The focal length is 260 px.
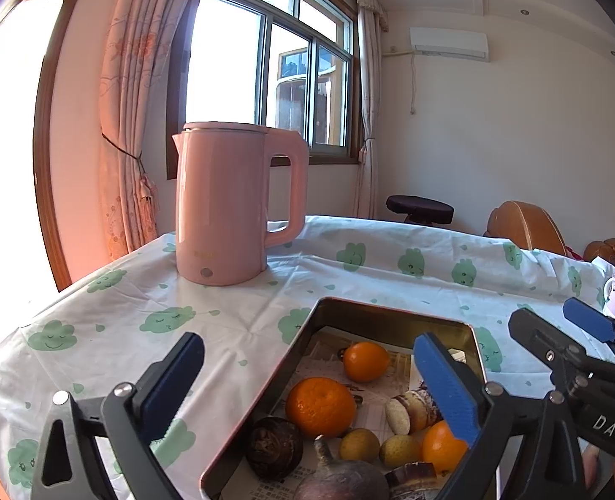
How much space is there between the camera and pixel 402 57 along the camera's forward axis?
1962 mm

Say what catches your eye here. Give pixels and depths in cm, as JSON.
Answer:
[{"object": "white tablecloth", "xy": [400, 285], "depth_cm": 34.5}, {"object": "pink kettle", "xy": [231, 209], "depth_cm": 31.6}]

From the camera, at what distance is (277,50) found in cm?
128.5

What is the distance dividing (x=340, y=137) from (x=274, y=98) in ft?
2.970

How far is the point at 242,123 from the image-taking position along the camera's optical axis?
0.280m

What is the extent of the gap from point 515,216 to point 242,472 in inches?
67.22

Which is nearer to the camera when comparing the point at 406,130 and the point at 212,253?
the point at 212,253

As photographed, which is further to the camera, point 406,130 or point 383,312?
point 406,130

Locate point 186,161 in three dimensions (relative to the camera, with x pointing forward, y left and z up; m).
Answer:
(0.288, 0.153, 0.114)

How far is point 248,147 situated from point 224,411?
0.929 ft

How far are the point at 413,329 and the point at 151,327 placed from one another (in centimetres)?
27.1

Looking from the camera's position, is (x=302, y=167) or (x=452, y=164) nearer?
(x=302, y=167)

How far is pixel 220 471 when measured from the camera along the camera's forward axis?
0.315 feet

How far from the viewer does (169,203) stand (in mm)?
941

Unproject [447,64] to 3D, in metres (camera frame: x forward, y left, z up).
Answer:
(1.754, -1.356, 1.834)

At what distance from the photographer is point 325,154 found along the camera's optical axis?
1.892 m

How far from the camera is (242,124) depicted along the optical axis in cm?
28.0

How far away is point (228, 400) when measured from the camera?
16.8cm
